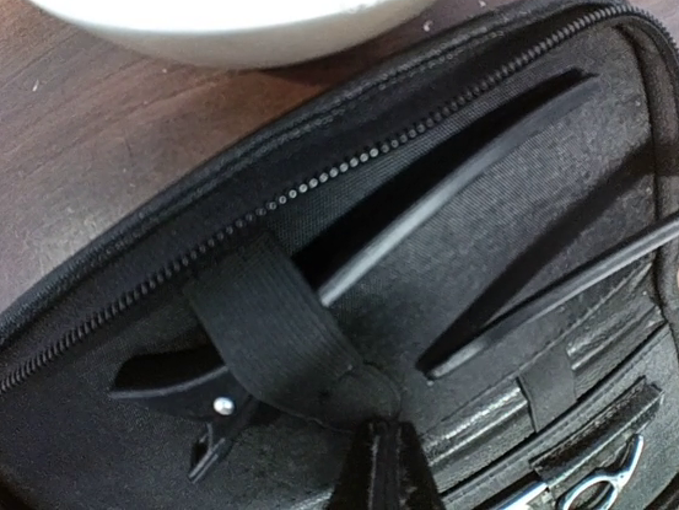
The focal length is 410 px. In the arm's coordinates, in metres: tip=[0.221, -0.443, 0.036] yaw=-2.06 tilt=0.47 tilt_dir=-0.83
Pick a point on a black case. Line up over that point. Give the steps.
Black case: pixel (549, 406)
Where the gripper would land: (372, 406)
Gap right in the image ≈ 0.056 m
Gap up in the image ≈ -0.003 m
Image right, in the arm's axes = (cos(yaw), sin(yaw)) = (cos(-2.06), sin(-2.06)) = (-0.470, -0.883)
Image up, in the arm's axes = (-sin(yaw), cos(yaw)) = (0.883, -0.470)
Move = gap right · image right + gap up · image up = 0.056 · (-0.470, -0.883) + (-0.003) · (0.883, -0.470) = (-0.029, -0.048) m
New position = tip + move = (0.221, -0.443) + (-0.029, -0.048) = (0.192, -0.491) m
Distance to move = √((-0.029)² + (-0.048)²) = 0.056 m
Lined up before the move (within 0.02 m)? 0.056 ≥ 0.02, so no
